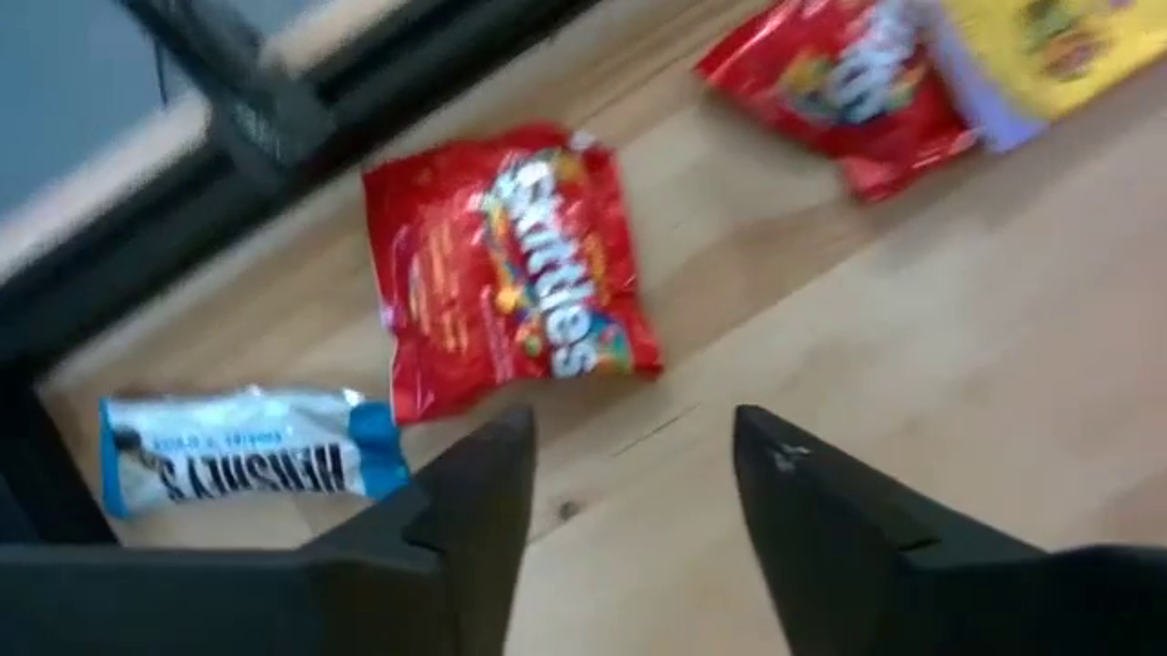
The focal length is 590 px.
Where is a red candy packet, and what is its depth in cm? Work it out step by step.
Position in the image: (506, 265)
Endpoints: (379, 293), (631, 242)
Apparent size = sqrt((631 - 379)^2 + (293 - 242)^2) = 257 px
Actual size ≈ 6.8 cm
Distance = focal length * actual size / apparent size = 590 * 6.8 / 257 = 15.6 cm
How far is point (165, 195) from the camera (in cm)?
15.3
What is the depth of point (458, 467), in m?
0.076
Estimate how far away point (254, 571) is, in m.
0.033
